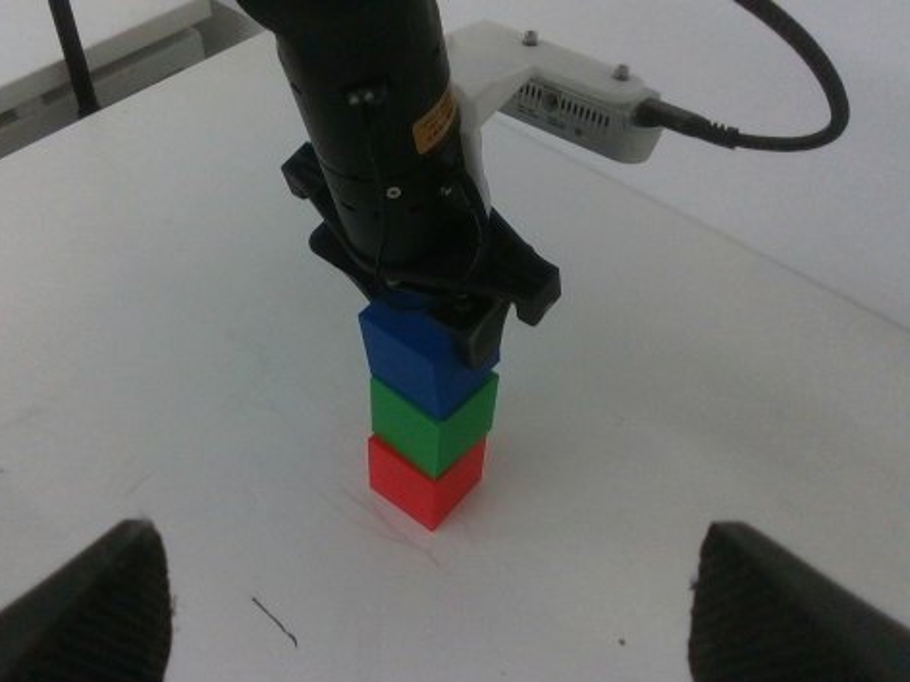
**From the camera, how far is the thin dark scratch near (276,621)? Answer in cm.**
48.1 centimeters

**how far is the thin dark scratch near (276,621) off the gripper centerline, left or right? Answer in cm.**
Left: 7.0 centimeters

**gripper cam: up or down to line up with the thin dark scratch near (276,621)?**
Down

